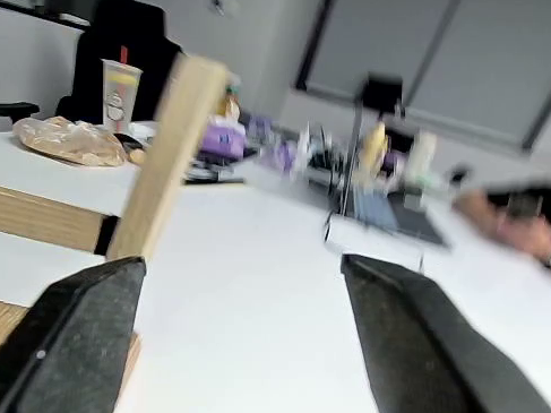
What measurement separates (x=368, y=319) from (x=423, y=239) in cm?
56.3

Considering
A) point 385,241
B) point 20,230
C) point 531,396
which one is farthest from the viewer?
point 385,241

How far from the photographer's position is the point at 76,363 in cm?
5.9

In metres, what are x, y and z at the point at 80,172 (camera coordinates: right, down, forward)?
(-0.276, -0.048, 0.481)

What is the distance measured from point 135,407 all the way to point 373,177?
69.1 cm

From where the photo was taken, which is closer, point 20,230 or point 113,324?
point 113,324

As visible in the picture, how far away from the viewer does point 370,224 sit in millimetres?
578

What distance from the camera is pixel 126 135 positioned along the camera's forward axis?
635mm

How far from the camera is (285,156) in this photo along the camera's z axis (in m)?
0.817

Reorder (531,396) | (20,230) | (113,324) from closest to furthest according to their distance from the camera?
(531,396)
(113,324)
(20,230)

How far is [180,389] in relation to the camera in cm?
21.2

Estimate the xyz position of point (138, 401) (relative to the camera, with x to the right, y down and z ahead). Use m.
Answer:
(-0.085, 0.120, 0.198)

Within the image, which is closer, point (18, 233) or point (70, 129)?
point (18, 233)

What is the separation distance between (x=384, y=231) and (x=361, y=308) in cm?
51.4

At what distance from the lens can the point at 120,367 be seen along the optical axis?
0.079 metres

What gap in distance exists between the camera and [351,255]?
98mm

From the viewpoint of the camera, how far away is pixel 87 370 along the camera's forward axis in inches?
2.46

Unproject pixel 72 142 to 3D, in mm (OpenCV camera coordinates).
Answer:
(-306, -97, 518)

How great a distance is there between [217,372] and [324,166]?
0.638 m

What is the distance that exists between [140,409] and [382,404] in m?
0.179

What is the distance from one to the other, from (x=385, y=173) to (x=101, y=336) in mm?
865

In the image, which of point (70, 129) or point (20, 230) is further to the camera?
point (70, 129)

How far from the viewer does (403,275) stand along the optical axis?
7.5cm
